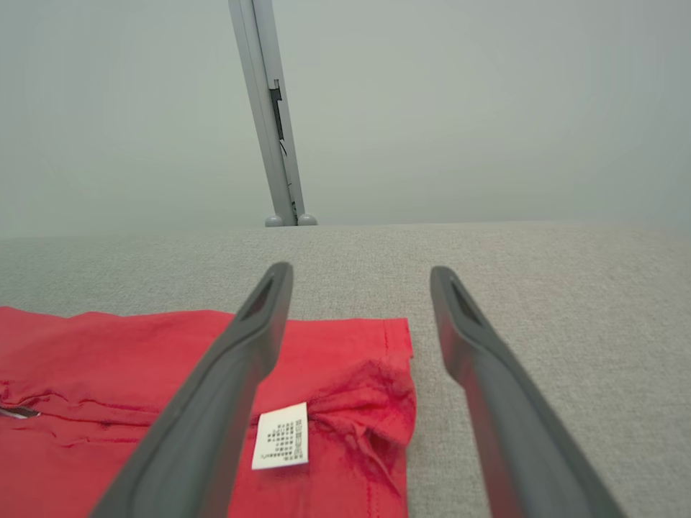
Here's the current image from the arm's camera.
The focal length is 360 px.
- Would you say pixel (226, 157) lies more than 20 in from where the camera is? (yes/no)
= yes
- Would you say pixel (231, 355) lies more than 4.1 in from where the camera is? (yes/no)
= no
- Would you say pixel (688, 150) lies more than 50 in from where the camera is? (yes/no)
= no
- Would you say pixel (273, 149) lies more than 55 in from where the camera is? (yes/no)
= no
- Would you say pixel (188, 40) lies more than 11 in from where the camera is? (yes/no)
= yes
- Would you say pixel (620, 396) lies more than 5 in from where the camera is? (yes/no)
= yes
